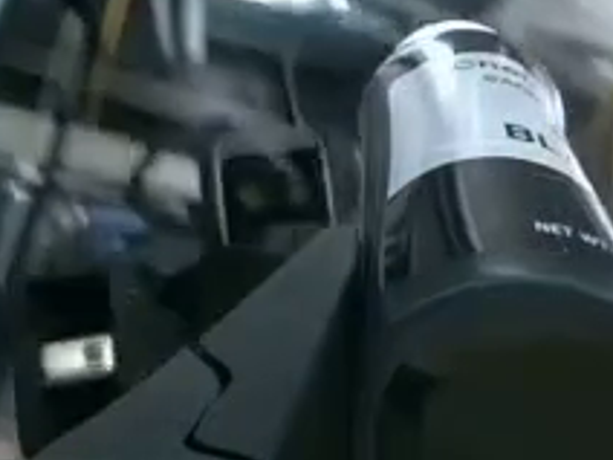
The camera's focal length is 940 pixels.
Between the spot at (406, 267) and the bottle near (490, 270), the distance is 1.0 centimetres.
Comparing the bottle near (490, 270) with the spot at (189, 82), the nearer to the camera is the bottle near (490, 270).
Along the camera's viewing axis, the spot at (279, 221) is 36.3 centimetres out.
